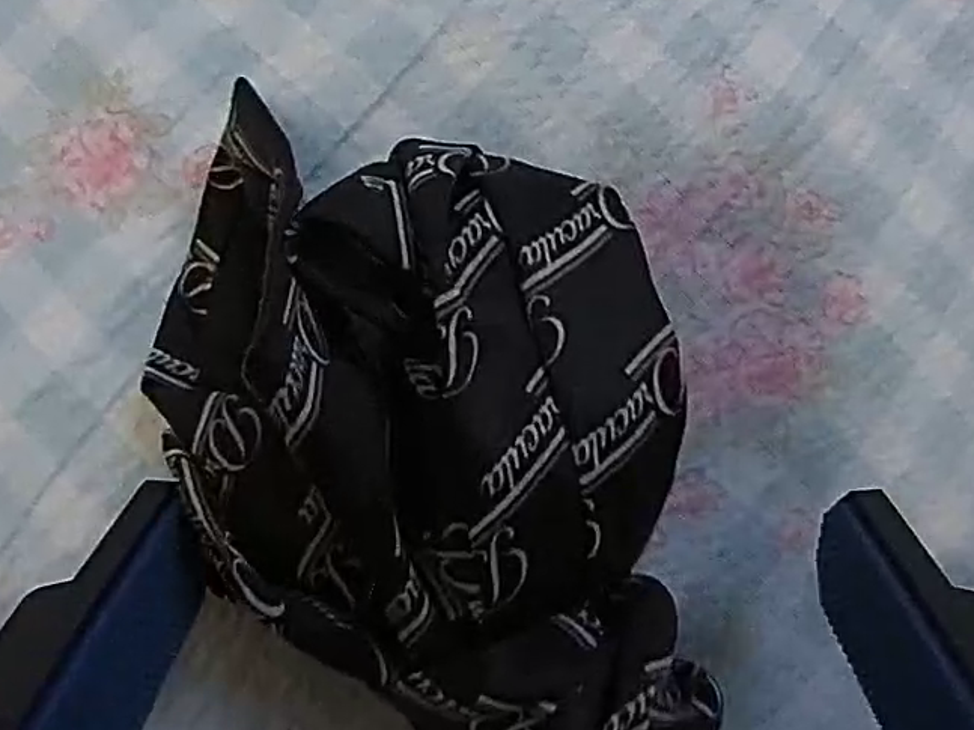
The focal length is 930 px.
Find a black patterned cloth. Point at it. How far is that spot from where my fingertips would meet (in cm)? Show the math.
Where the fingertips would meet: at (511, 519), depth ≈ 13.1 cm
Black patterned cloth: at (411, 383), depth ≈ 10.0 cm
Ahead = object depth - fingertip depth = 10.0 - 13.1 = -3.1 cm
Right of the fingertips ≈ -1.1 cm
Down from the fingertips ≈ -2.3 cm
Total distance = sqrt(ahead^2 + right^2 + down^2) = sqrt((-3.1)^2 + (-1.1)^2 + (-2.3)^2) = 4.0 cm
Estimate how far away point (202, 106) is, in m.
0.12
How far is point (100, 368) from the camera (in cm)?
11.0
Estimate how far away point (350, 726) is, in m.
0.11
